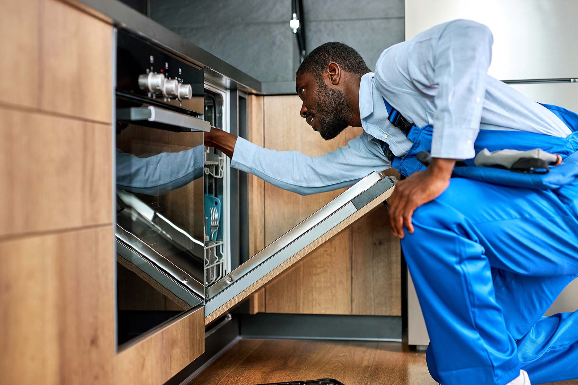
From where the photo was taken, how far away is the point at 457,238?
41.3 inches

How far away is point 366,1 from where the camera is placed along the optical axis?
7.67 ft

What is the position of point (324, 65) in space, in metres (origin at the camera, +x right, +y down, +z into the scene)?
(0.11, -0.39, 1.54)

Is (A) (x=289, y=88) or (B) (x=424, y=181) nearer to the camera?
(B) (x=424, y=181)

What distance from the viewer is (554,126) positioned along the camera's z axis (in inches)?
48.3

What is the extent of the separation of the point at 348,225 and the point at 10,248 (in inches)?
36.7

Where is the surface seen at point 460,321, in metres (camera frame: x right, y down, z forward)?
(0.37, 0.28, 1.07)

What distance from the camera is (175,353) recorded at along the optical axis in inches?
46.6

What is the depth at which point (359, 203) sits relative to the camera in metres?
1.38

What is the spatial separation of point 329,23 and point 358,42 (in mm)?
167

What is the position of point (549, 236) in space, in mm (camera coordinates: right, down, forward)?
(591, 101, 1135)

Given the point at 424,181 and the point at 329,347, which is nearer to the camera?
the point at 424,181

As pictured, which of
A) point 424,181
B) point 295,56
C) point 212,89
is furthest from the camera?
point 295,56

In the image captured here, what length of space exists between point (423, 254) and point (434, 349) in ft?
0.72

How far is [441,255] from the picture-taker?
106 cm

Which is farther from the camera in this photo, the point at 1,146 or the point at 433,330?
the point at 433,330

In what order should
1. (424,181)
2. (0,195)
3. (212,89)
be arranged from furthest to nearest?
(212,89)
(424,181)
(0,195)

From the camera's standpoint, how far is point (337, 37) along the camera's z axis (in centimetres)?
235

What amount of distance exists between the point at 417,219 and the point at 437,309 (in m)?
0.20

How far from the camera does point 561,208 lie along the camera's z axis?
1.12m

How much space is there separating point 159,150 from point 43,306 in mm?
451

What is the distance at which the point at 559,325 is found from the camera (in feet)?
4.44

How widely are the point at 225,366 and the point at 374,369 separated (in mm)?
500
